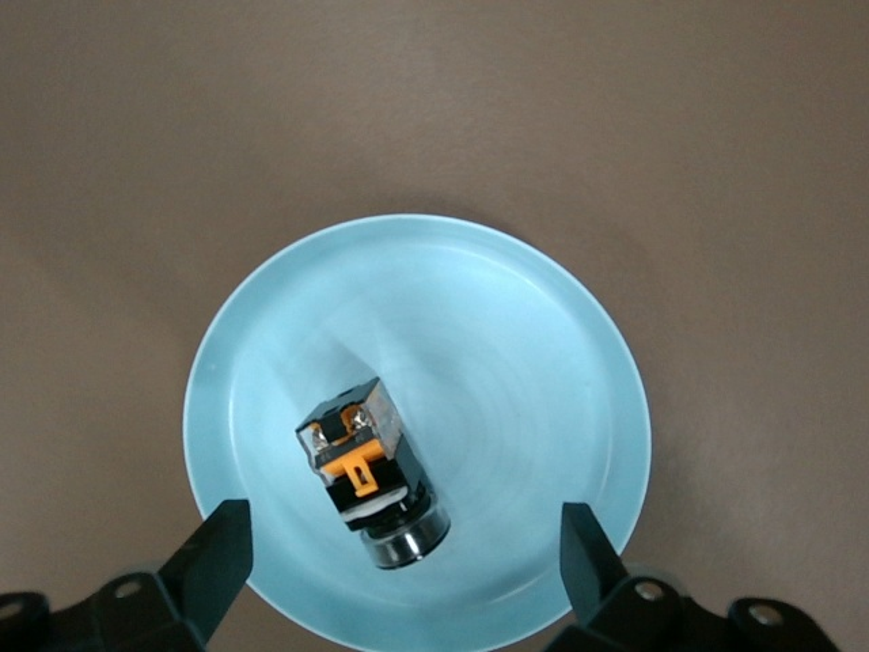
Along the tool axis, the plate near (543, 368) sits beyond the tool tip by 54 mm.
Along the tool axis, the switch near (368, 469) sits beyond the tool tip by 31 mm.
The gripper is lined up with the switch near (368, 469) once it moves 16 mm to the left and 9 mm up.
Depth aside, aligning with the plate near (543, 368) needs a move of 53 mm to the right and 43 mm up.
